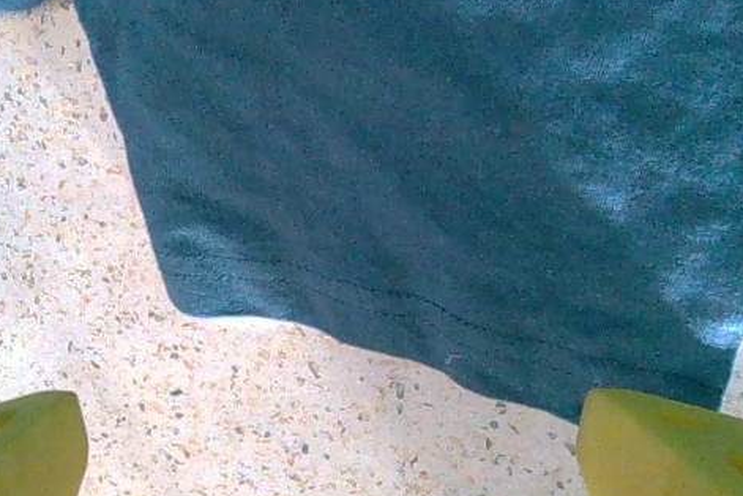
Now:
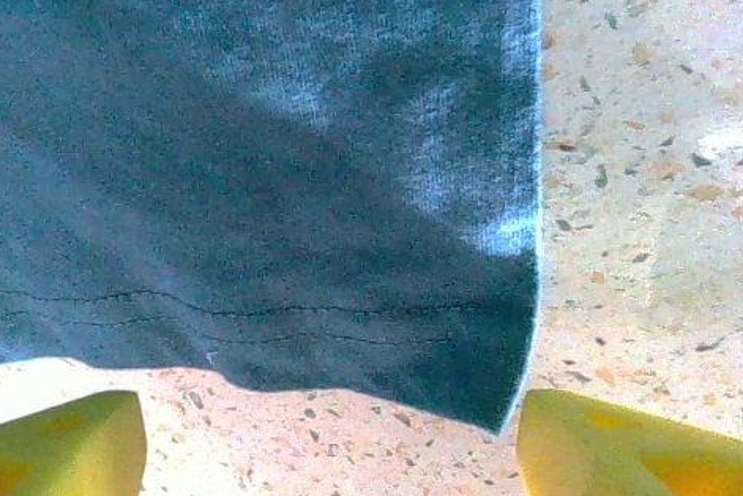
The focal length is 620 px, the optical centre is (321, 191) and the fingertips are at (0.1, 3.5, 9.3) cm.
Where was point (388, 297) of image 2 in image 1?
[613, 352]
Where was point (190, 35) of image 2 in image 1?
[554, 135]
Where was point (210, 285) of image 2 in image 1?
[477, 305]
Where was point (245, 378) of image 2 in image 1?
[475, 382]
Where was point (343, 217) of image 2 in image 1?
[605, 286]
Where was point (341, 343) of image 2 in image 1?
[560, 376]
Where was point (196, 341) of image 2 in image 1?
[437, 344]
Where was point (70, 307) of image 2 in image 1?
[348, 289]
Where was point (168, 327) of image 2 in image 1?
[416, 328]
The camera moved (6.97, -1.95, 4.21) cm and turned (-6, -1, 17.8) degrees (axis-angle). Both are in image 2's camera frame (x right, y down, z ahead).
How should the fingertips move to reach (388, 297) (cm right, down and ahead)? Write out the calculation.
Match in image 1: (613, 352)
Lens distortion: small
Corrected for the turn = (613, 352) rotated by (6, 1, -17.8) degrees = (647, 189)
Shift in x = 647 - 388 = 259 px
Pixels from centre = 647 - 321 = 326 px
Depth = (focal length * move right - pixels from centre * move ahead) / shift = (620 * 6.97 - 326 * 4.21) / 259 = (4321.4 - 1372.46) / 259 = 2948.94 / 259 = 11.4 cm
Right of the camera = (x - centre x) * depth / focal length = (388 - 321) * 11.4 / 620 = 1.2 cm
Down from the camera = (y - centre y) * depth / focal length = (297 - 191) * 11.4 / 620 = 1.9 cm
Offset = (right, down, depth) - fingertips = (1.2, 1.9, 11.4) - (0.1, 3.5, 9.3) = (1.1, -1.6, 2.1) cm
Is that point where the fingertips would close? no
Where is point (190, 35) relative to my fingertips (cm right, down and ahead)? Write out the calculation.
Match in image 1: (554, 135)
Lens distortion: small
Corrected for the turn = (554, 135) rotated by (6, 1, -17.8) degrees = (532, -4)
Shift in x = 532 - 190 = 342 px
Pixels from centre = 532 - 321 = 211 px
Depth = (focal length * move right - pixels from centre * move ahead) / shift = (620 * 6.97 - 211 * 4.21) / 342 = (4321.4 - 888.31) / 342 = 3433.09 / 342 = 10.0 cm
Right of the camera = (x - centre x) * depth / focal length = (190 - 321) * 10.0 / 620 = -2.1 cm
Down from the camera = (y - centre y) * depth / focal length = (35 - 191) * 10.0 / 620 = -2.5 cm
Offset = (right, down, depth) - fingertips = (-2.1, -2.5, 10.0) - (0.1, 3.5, 9.3) = (-2.2, -6.0, 0.7) cm
Is that point where the fingertips would close? no
